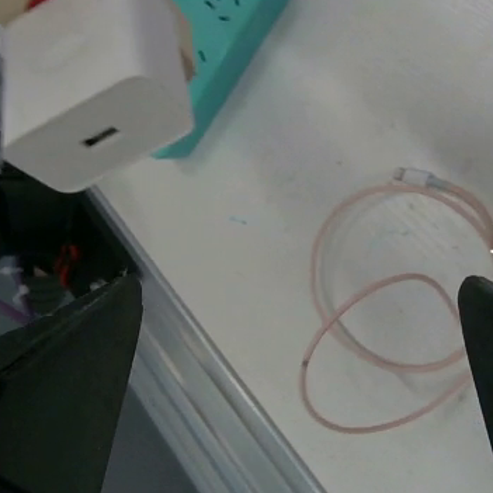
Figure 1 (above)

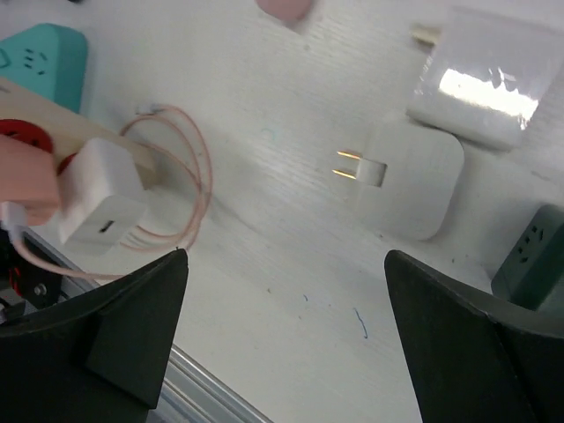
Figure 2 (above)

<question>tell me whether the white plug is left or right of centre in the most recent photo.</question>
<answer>right</answer>
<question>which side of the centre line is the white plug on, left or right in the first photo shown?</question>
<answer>left</answer>
